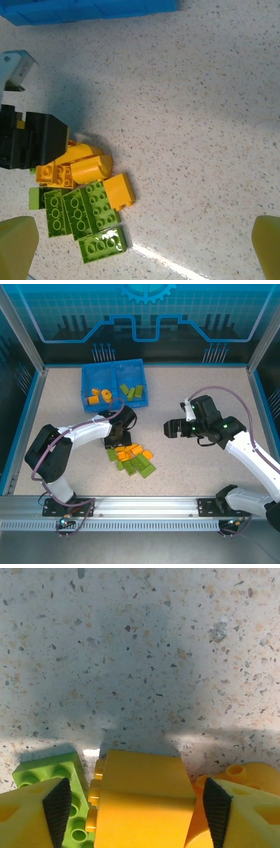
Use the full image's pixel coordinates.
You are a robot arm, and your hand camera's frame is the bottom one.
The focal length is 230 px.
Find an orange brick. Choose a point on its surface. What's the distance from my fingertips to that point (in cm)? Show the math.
Where the fingertips would meet: pixel (137, 790), depth ≈ 9.3 cm
Orange brick: pixel (143, 801), depth ≈ 8.8 cm
Forward = object depth − fingertip depth = 8.8 − 9.3 = -0.5 cm
Right of the fingertips ≈ 0.2 cm
Down from the fingertips ≈ 0.2 cm
Total distance = √(forward² + right² + down²) = √((-0.5)² + 0.2² + 0.2²) = 0.6 cm
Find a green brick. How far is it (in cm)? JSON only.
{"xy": [55, 771], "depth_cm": 11.0}
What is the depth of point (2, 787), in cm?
12.4
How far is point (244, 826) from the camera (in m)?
0.061
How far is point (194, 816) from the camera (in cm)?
10.3
